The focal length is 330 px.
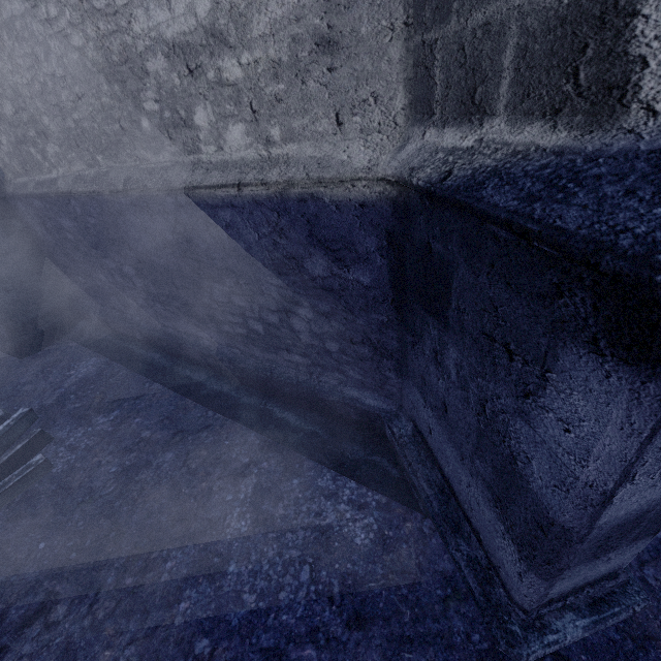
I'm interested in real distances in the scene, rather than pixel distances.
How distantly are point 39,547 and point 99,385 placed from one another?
220 centimetres

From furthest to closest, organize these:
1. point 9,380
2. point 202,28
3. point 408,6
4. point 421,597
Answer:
1. point 9,380
2. point 421,597
3. point 202,28
4. point 408,6

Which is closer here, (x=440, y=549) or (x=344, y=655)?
(x=344, y=655)

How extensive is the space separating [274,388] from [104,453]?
1.97 m

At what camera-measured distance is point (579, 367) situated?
931mm

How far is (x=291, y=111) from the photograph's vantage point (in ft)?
6.66

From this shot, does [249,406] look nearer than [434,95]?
No

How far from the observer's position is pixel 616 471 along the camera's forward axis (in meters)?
0.95

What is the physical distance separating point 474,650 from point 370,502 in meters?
1.08

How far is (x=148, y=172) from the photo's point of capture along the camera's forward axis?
303 cm

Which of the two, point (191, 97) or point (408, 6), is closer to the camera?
point (408, 6)

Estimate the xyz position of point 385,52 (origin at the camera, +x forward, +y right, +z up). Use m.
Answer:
(1.61, 0.27, 1.36)

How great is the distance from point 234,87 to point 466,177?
1.78m

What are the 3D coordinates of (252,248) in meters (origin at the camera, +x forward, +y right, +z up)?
(2.67, -0.63, 0.66)

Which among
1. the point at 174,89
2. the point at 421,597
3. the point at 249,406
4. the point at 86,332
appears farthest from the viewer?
the point at 86,332

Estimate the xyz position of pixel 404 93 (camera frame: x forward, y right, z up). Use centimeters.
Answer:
(167, 37, 119)

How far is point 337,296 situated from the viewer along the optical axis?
2.51 metres

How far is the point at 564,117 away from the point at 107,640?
378 centimetres

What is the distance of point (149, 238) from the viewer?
3439mm

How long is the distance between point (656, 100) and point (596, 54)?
21cm

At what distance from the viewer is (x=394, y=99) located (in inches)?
67.1

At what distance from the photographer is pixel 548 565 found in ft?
4.44

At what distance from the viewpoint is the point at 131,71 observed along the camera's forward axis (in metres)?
2.54
